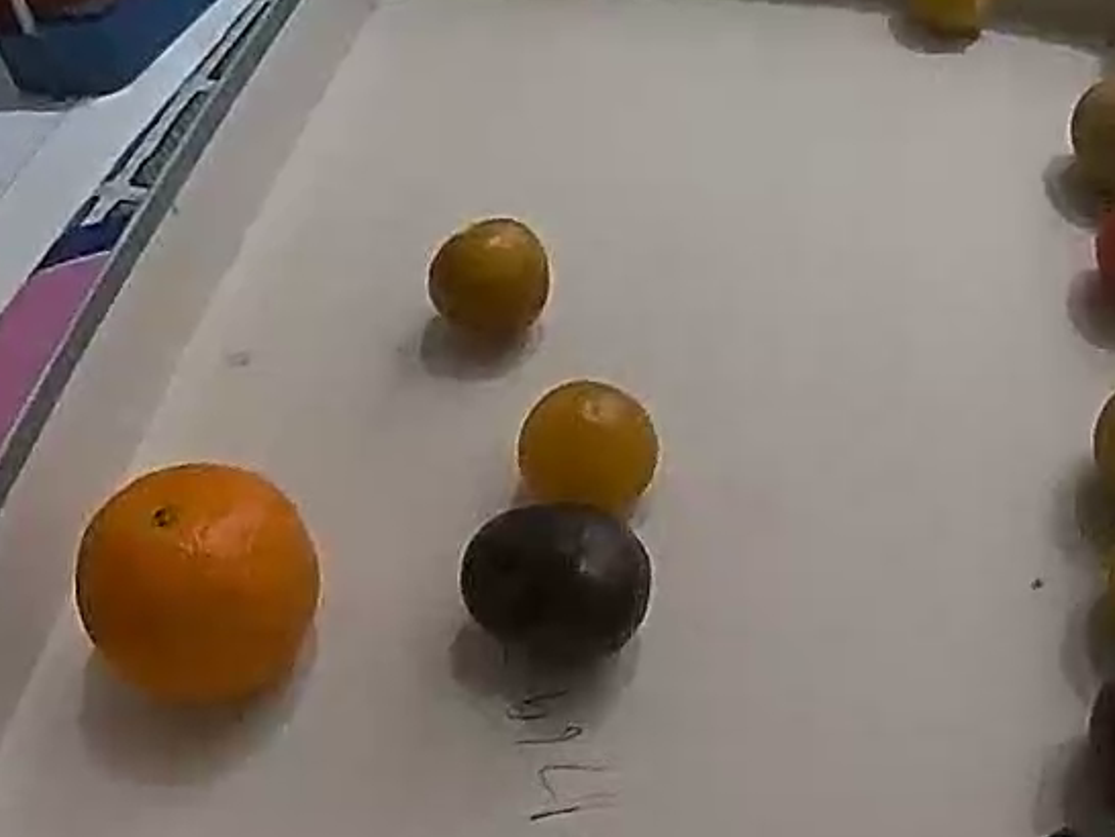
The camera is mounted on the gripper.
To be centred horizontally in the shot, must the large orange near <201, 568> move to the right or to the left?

right

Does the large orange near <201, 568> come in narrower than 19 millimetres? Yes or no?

no

